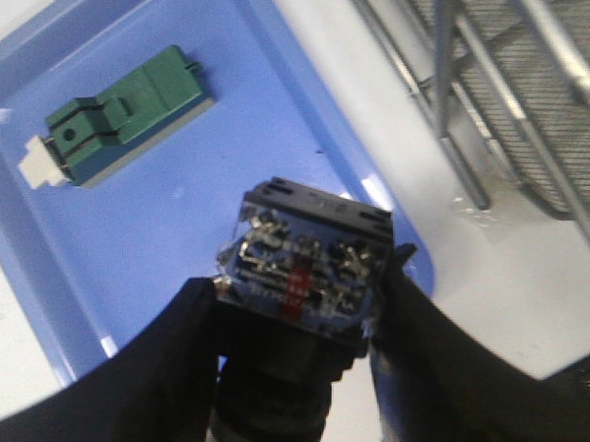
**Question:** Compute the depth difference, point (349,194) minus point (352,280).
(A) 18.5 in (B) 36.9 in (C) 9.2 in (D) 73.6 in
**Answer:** C

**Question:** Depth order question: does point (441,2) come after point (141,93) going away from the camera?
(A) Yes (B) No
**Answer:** B

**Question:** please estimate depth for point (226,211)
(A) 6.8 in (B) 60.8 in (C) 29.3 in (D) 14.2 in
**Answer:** D

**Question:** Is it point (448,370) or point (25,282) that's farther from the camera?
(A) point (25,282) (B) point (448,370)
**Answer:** A

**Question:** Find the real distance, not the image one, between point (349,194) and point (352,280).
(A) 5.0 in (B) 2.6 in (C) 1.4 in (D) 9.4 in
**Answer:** D

